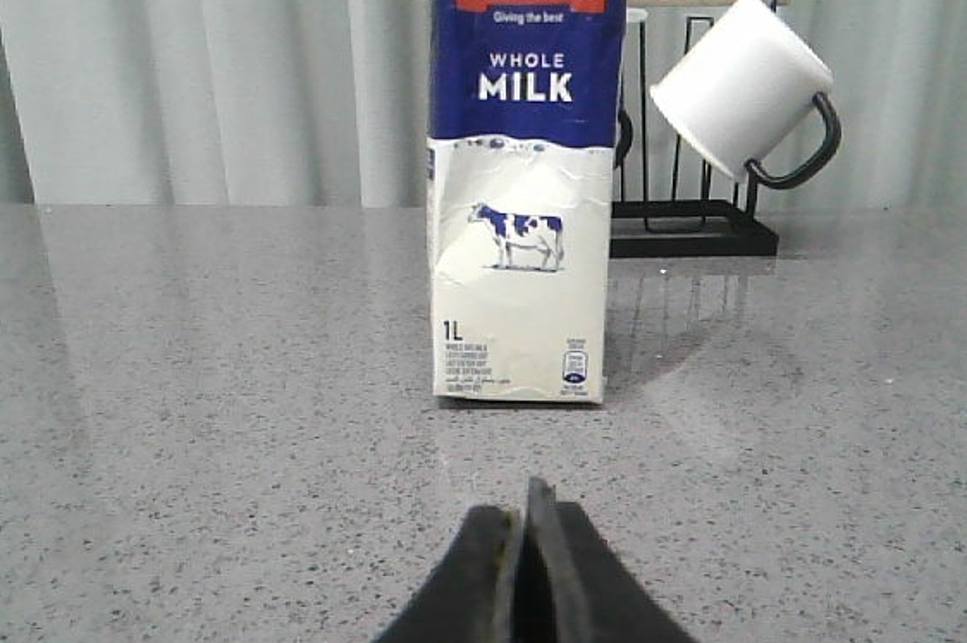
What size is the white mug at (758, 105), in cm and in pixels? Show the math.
Actual size: about 11.1 cm
Edges: (697, 44), (820, 167)
Size in the image = sqrt((820 - 697)^2 + (167 - 44)^2) = 174 px
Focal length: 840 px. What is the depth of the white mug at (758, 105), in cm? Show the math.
Depth = focal length * actual size / size in the image = 840 * 11.1 / 174 = 53.6 cm
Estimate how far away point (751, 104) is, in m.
0.532
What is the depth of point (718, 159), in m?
0.552
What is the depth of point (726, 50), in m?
0.526
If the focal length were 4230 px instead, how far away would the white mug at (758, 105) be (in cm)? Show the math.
Depth = focal length * actual size / size in the image = 4230 * 11.1 / 174 = 269.8 cm
